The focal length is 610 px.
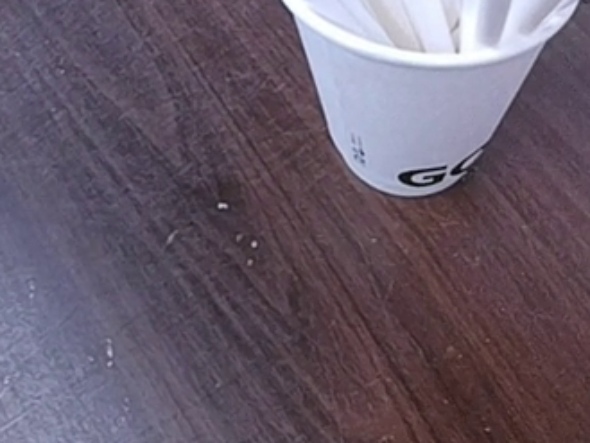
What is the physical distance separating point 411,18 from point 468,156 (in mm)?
84

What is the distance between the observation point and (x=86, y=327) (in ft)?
0.78

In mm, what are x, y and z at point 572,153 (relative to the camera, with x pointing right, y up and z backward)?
(119, 30, -243)

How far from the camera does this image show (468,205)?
23.9 cm

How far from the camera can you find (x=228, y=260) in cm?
24.1

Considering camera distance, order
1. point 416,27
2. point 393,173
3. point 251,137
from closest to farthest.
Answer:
point 416,27 → point 393,173 → point 251,137

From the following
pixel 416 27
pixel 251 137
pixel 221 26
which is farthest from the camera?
pixel 221 26

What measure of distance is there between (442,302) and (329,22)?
123 mm

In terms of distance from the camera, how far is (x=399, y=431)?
0.21 m

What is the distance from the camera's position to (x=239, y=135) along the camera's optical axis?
262 mm

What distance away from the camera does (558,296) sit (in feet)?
0.73

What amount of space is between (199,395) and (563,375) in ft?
0.46

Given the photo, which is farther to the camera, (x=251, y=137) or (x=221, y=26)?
(x=221, y=26)

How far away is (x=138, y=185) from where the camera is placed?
0.26m

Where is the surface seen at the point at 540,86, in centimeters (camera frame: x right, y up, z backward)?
(11.1, 6.1, -25.6)

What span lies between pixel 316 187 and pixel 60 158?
4.72 inches

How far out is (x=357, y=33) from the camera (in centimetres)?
14.2

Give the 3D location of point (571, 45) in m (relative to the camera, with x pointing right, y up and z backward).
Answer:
(0.132, 0.083, -0.262)

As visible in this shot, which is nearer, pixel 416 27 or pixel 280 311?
pixel 416 27

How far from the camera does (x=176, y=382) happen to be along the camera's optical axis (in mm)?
225

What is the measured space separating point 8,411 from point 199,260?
10.4 cm

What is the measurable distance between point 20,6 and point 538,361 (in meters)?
0.32

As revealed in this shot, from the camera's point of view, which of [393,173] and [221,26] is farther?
[221,26]
